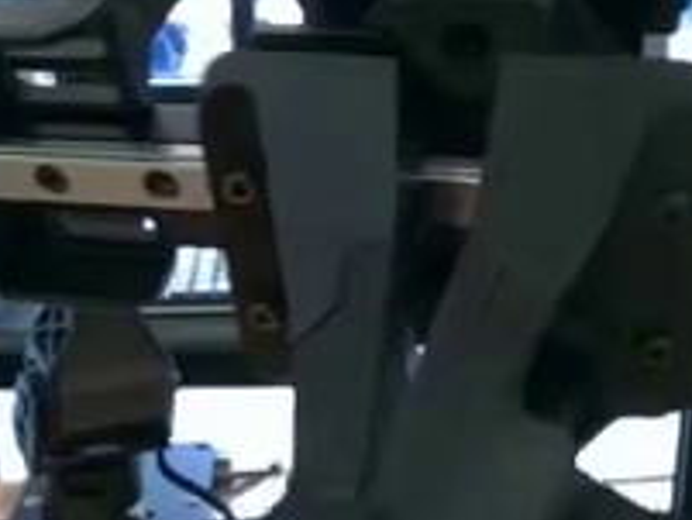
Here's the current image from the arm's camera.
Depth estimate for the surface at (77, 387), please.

596 millimetres.

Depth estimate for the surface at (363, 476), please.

125 millimetres.

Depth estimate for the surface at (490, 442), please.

120 millimetres.

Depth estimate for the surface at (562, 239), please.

142 millimetres.

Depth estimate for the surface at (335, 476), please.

125 millimetres.

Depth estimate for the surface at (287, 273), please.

149 millimetres.

